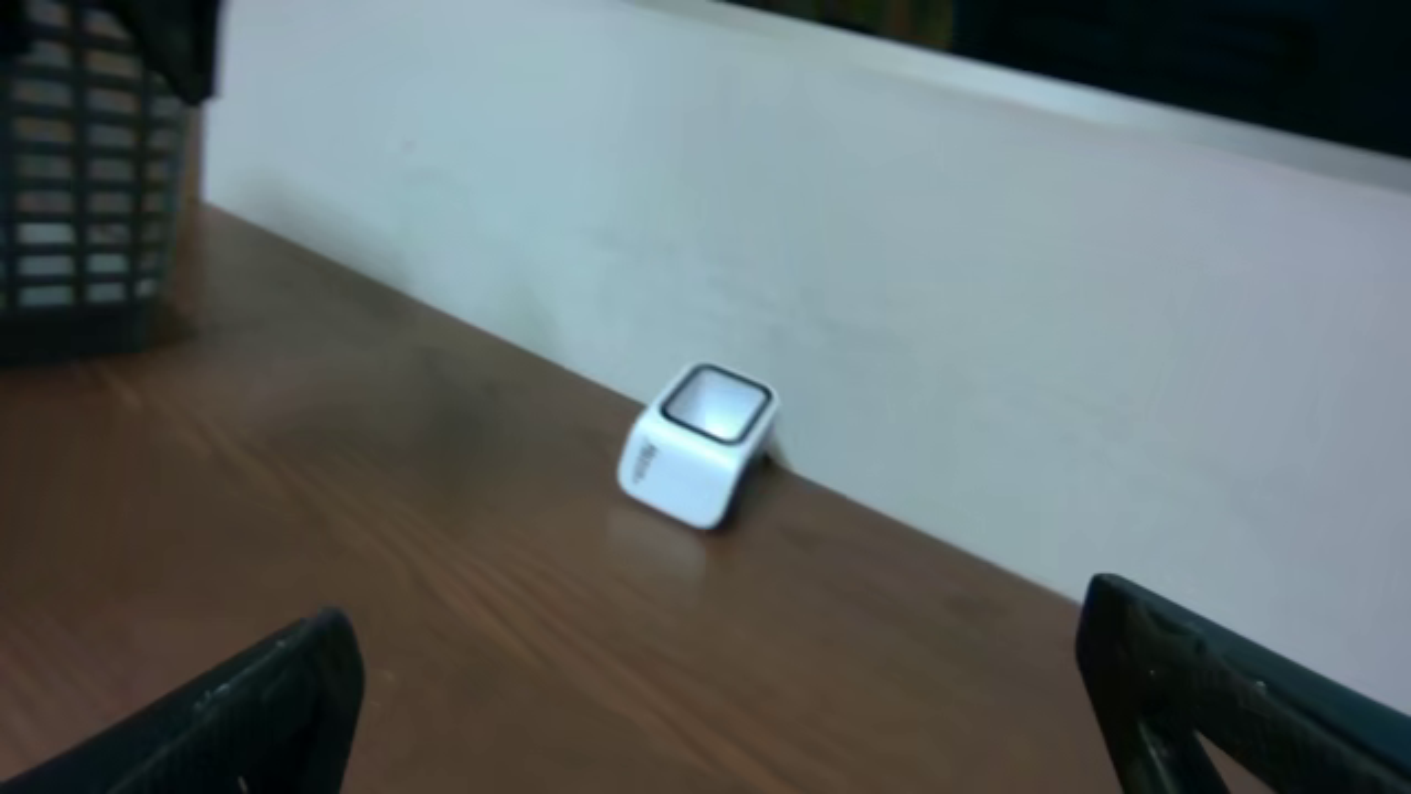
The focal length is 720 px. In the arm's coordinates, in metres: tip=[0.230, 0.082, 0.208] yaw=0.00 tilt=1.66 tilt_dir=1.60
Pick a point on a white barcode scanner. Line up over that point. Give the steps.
White barcode scanner: pixel (697, 437)
Going straight down, the gripper lands: below the picture
Offset right in the picture ≈ 0.033 m
Offset up in the picture ≈ 0.403 m
Picture right, in the arm's axes = (cos(yaw), sin(yaw)) = (cos(0.00), sin(0.00)) = (1.000, 0.000)
Picture up, in the arm's axes = (-sin(yaw), cos(yaw)) = (0.000, 1.000)
Move = offset right × picture right + offset up × picture up = 0.033 × (1.000, 0.000) + 0.403 × (0.000, 1.000) = (0.033, 0.403) m
New position = tip + move = (0.230, 0.082) + (0.033, 0.403) = (0.263, 0.485) m
Length of the move = √(0.033² + 0.403²) = 0.404 m
Already lined up (within 0.02 m)? 0.404 ≥ 0.02, so no
